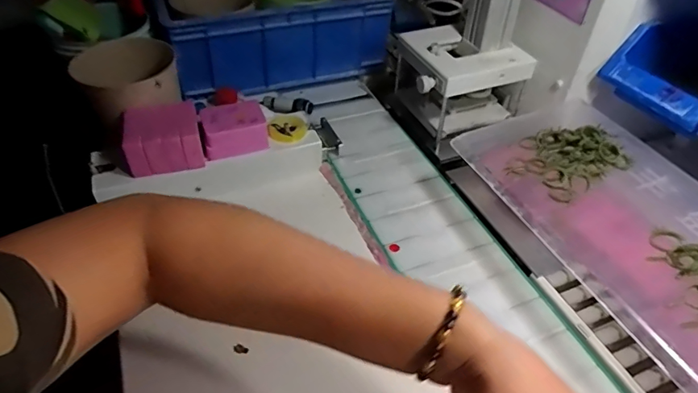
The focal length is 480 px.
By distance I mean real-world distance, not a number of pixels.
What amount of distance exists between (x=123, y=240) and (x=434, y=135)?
1.424 ft

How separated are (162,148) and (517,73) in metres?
0.422

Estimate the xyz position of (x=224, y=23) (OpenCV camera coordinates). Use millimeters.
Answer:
(-157, -218, 607)

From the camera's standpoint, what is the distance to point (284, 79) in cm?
71.3

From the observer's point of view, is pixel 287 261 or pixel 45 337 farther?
pixel 287 261

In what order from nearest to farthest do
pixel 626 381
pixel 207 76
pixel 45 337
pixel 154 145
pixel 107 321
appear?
pixel 45 337 < pixel 107 321 < pixel 626 381 < pixel 154 145 < pixel 207 76

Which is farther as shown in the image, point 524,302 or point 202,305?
point 524,302

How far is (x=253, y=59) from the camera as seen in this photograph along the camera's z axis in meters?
0.671

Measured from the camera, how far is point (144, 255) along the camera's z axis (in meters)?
0.265

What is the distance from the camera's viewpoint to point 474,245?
1.667ft

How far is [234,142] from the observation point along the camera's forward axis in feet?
1.728

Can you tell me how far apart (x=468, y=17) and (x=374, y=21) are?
0.509 ft

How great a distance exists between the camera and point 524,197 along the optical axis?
1.417 ft

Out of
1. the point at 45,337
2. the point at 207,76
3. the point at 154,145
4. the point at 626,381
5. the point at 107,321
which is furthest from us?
the point at 207,76

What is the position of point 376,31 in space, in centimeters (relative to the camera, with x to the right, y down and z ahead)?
(4.0, -24.6, 71.8)

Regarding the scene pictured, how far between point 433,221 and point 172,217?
1.049 feet

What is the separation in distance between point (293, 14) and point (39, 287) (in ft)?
1.673

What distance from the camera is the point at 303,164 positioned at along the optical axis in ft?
1.895

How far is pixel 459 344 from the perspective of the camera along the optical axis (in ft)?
0.809

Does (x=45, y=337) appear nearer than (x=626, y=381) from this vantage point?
Yes

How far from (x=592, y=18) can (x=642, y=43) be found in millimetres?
58

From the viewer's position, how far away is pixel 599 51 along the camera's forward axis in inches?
20.93

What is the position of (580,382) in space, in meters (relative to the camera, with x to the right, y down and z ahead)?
(0.193, 0.155, 0.400)
